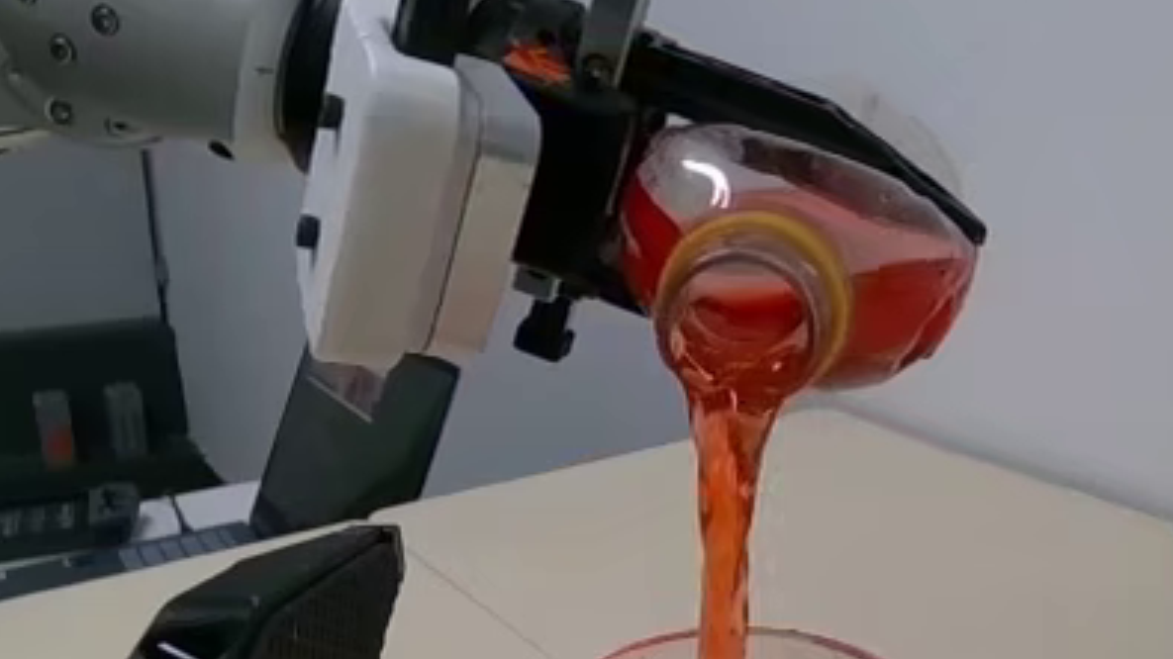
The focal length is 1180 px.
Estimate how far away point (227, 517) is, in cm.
106.4
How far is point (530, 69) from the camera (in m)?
0.219
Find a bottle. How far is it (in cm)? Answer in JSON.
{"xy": [791, 271], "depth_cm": 19.9}
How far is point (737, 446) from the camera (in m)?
0.211
